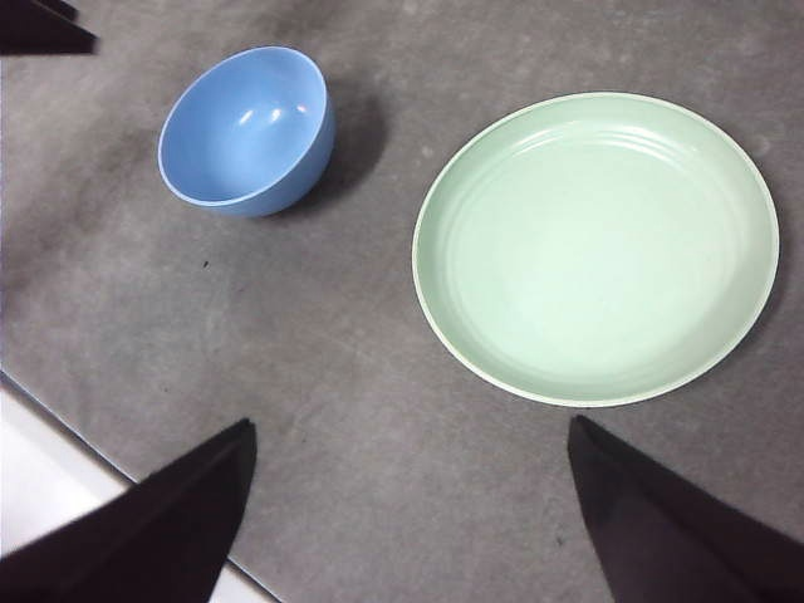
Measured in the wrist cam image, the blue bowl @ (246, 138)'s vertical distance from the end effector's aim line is 27 mm up.
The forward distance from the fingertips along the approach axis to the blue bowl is 371 mm.
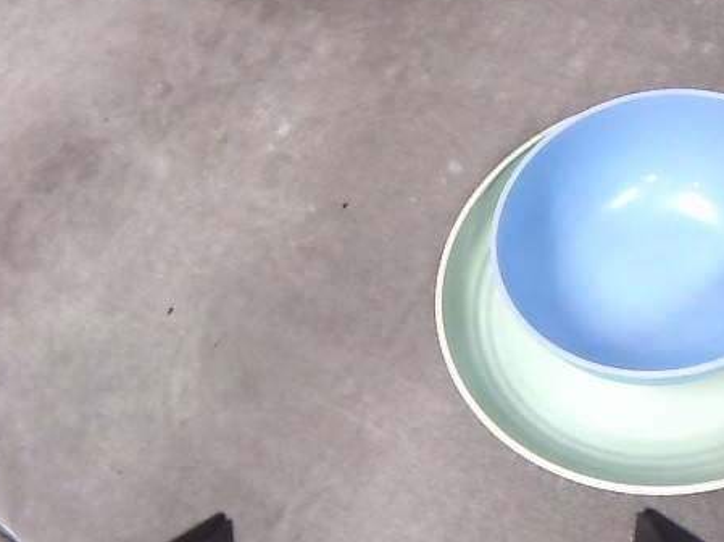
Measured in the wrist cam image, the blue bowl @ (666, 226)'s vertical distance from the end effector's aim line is 3 mm up.
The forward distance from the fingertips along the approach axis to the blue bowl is 257 mm.
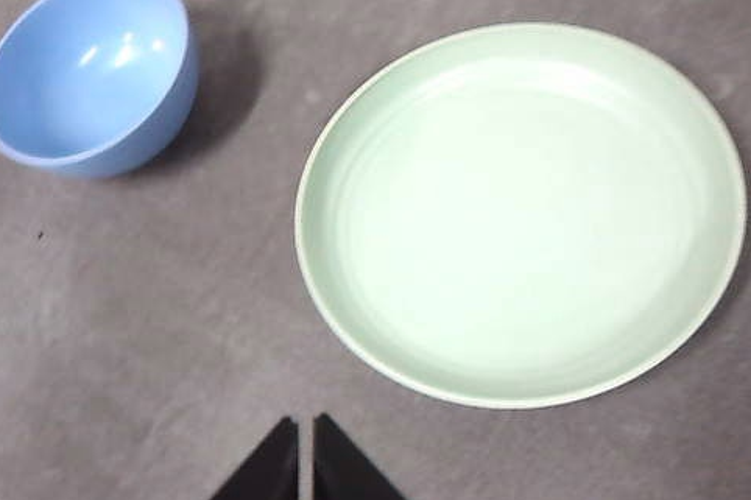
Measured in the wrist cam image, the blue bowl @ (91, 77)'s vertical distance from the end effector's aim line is 23 mm up.
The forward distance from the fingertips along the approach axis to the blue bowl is 373 mm.
